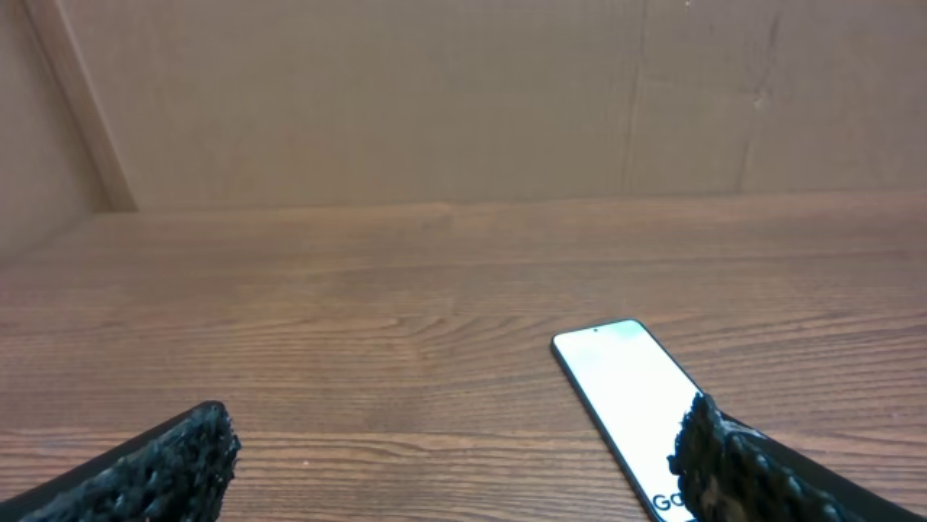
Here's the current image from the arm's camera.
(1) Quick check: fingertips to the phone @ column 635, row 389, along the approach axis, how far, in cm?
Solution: The remaining forward travel before the fingers are even with the phone @ column 635, row 389 is 17.0 centimetres.
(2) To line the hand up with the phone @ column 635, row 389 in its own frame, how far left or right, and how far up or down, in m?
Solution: The sideways and vertical offset from the gripper's axis to the phone @ column 635, row 389 is 0.112 metres to the right and 0.138 metres down.
